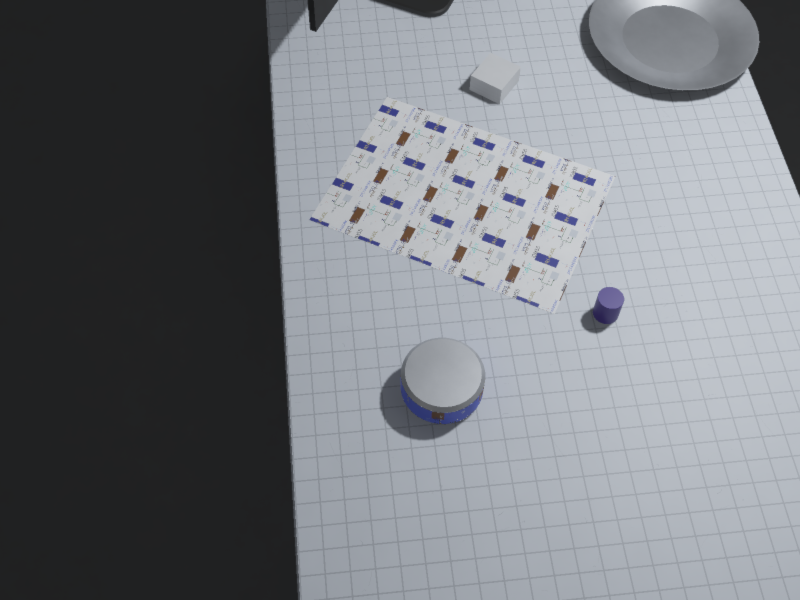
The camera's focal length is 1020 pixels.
[request] Compute the depth of the spot at pixel [764, 141] in camera coordinates.
[reply] 4.0 feet
[request] Looking at this photo, what's the depth of the can at [442, 380]?
[reply] 3.3 feet
[request] Please compute the straight-line distance between the cylinder at [608, 305] and the block at [495, 78].
[reply] 1.1 feet
[request] How much distance separates the camera from the spot at pixel [783, 504]?
[reply] 3.2 feet
[request] Who's farther from the camera here, the block at [495, 78] or the cylinder at [608, 305]?
[reply] the block
[request] which is nearer, the plate at [676, 40] or the spot at pixel [264, 203]
[reply] the plate at [676, 40]
